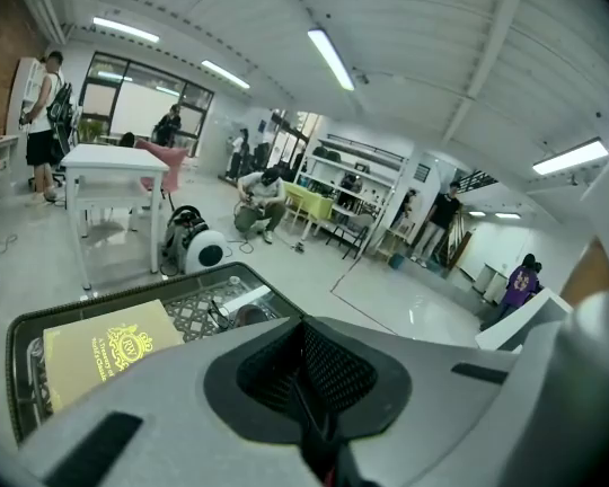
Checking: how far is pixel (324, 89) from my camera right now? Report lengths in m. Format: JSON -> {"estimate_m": 2.674}
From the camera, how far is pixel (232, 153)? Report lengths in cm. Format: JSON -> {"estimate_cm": 447.1}
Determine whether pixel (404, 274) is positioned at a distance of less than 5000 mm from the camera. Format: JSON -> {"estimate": true}
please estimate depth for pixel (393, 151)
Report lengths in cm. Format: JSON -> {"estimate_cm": 672.1}
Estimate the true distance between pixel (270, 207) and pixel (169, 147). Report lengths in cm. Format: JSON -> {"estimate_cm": 209.9}
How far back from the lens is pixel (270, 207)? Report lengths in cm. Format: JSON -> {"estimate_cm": 209.6}
